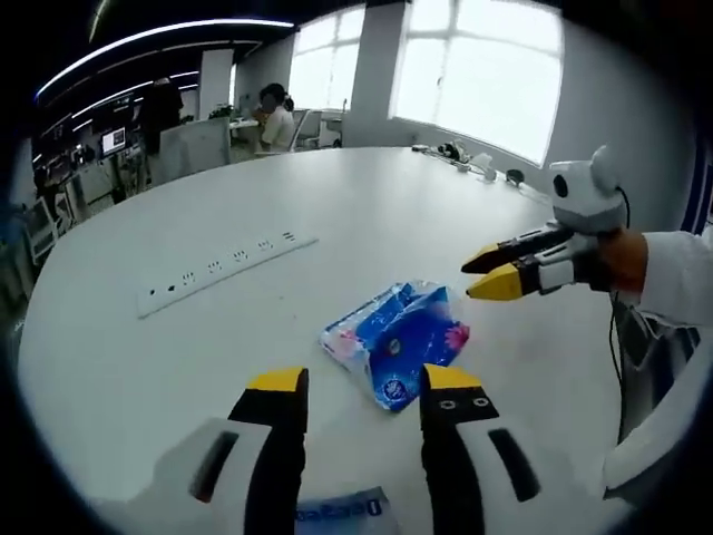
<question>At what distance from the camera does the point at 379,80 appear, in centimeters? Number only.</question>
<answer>212.0</answer>
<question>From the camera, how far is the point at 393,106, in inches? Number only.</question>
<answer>86.9</answer>
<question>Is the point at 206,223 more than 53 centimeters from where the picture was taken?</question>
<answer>nope</answer>
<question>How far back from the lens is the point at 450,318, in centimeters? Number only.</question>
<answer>24.5</answer>
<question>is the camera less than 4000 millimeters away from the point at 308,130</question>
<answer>yep</answer>
